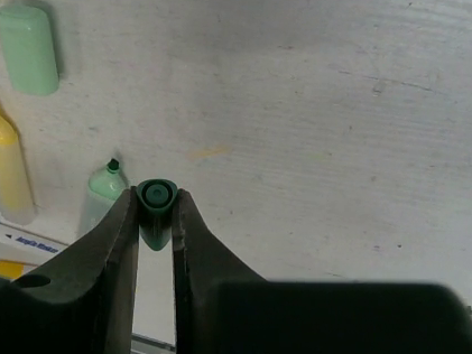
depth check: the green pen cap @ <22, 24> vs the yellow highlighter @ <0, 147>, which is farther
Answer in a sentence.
The yellow highlighter is deeper.
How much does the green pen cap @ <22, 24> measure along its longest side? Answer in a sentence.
It measures roughly 0.041 m.
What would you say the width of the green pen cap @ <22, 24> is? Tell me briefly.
0.023 m
